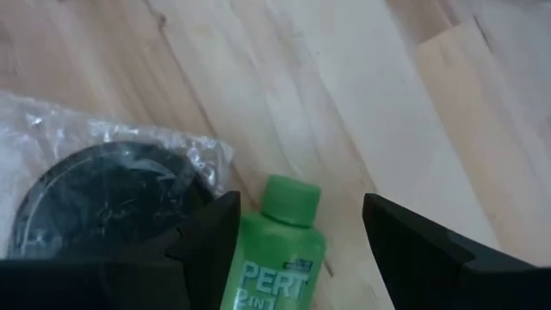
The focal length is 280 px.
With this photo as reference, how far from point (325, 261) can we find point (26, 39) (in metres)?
0.17

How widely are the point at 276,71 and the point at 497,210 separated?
13.1cm

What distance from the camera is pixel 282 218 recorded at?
10.7 cm

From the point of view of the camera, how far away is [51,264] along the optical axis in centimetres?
3.5

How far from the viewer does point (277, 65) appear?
12.9cm

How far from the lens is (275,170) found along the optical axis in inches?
5.10

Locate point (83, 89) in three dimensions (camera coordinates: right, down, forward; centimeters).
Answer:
(-8.4, -3.0, 12.2)

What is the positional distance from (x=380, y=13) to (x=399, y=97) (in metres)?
0.04

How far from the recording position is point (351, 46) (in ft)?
0.43

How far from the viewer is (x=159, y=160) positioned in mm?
119

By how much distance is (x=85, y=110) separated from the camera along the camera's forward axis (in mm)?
122

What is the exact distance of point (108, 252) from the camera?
0.11 metres

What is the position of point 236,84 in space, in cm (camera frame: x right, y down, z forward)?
(-1.8, -3.3, 12.8)

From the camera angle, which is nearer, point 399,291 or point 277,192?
point 399,291

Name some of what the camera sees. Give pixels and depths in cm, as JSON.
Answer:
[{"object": "green bottle", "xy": [277, 251], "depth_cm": 10.4}, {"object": "wrapped puck", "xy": [95, 207], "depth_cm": 11.4}]

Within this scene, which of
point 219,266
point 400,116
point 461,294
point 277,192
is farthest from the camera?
point 400,116

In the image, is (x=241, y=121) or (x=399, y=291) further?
(x=241, y=121)

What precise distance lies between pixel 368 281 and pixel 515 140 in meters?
0.10
